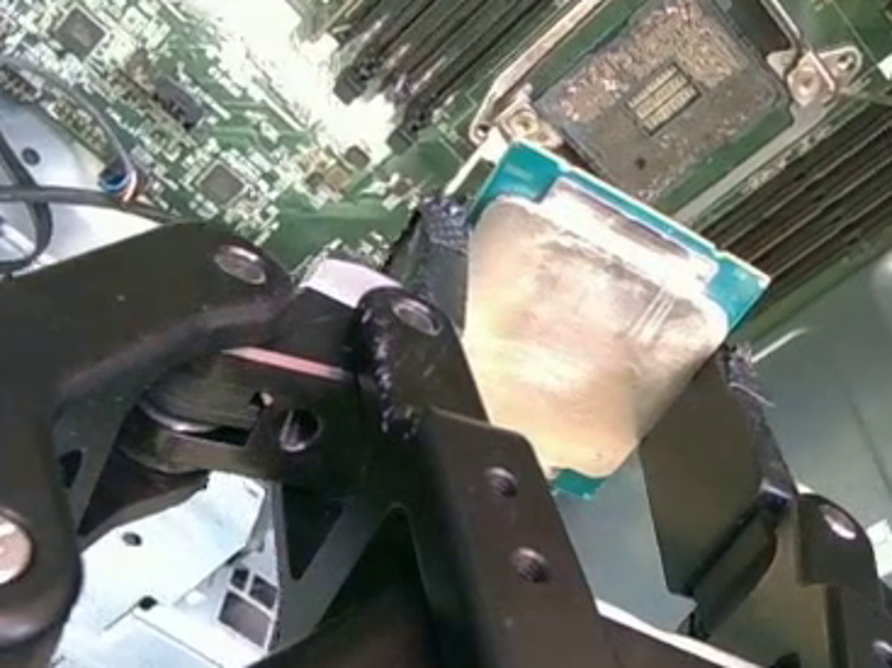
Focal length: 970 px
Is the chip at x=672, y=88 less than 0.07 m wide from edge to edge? yes
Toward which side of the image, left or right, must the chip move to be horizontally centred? left
